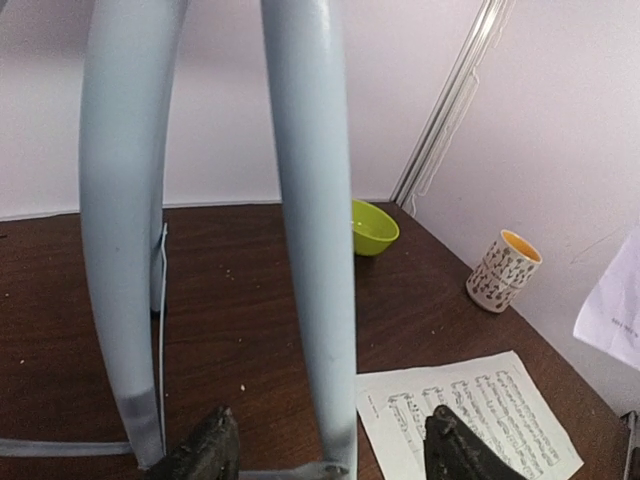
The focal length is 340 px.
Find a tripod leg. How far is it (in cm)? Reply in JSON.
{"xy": [303, 40], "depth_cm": 4.5}
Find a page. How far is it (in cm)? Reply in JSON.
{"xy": [492, 392], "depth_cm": 36.6}
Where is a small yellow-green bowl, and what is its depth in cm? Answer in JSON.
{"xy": [367, 242], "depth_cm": 47.7}
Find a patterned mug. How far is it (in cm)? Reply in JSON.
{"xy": [510, 264], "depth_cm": 47.4}
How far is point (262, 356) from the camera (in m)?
0.308
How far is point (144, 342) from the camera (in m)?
0.095
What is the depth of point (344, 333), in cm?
7.6
